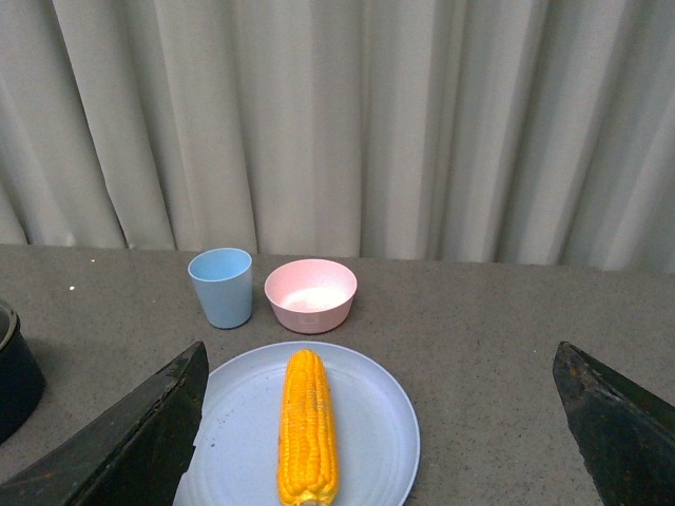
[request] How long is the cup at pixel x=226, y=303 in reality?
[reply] around 0.104 metres
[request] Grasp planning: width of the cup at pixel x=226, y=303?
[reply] around 0.068 metres
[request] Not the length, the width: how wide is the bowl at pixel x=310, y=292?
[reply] around 0.113 metres
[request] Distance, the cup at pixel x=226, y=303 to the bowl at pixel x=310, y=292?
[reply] around 0.131 metres
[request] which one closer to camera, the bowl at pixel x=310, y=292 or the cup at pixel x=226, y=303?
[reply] the cup
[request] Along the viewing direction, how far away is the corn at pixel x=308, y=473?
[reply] around 0.317 metres
